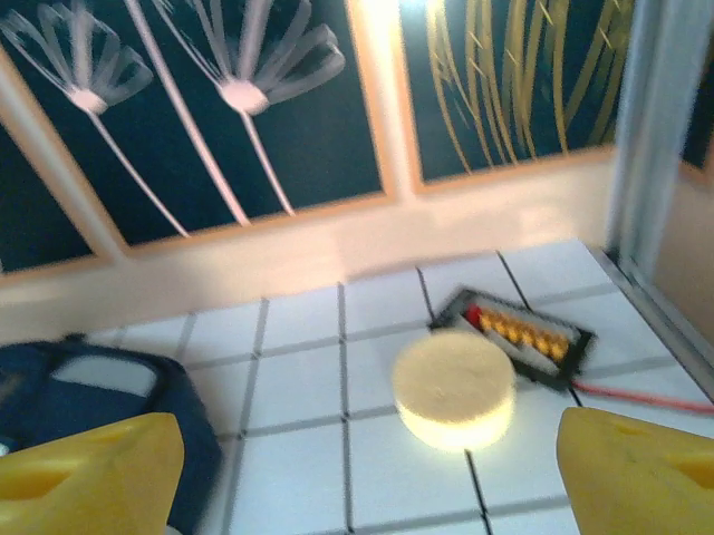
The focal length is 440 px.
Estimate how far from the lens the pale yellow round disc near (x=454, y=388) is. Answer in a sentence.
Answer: Measured from the camera, the pale yellow round disc near (x=454, y=388) is 36 centimeters away.
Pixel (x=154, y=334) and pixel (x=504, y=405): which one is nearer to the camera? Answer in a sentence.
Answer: Between pixel (x=154, y=334) and pixel (x=504, y=405), the lens is nearest to pixel (x=504, y=405).
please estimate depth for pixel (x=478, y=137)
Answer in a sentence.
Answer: Pixel (x=478, y=137) lies at roughly 46 centimeters from the camera.
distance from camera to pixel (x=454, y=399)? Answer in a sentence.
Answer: Seen from the camera, pixel (x=454, y=399) lies at a depth of 35 centimeters.
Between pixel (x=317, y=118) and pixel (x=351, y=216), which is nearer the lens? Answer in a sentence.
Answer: The nearer to the camera, of pixel (x=351, y=216) and pixel (x=317, y=118), is pixel (x=317, y=118).
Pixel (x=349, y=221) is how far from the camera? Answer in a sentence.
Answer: The z-distance from the camera to pixel (x=349, y=221) is 51 centimeters.
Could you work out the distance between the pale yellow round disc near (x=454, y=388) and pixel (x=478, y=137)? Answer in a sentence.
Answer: The estimated distance from pixel (x=478, y=137) to the pale yellow round disc near (x=454, y=388) is 26 centimeters.
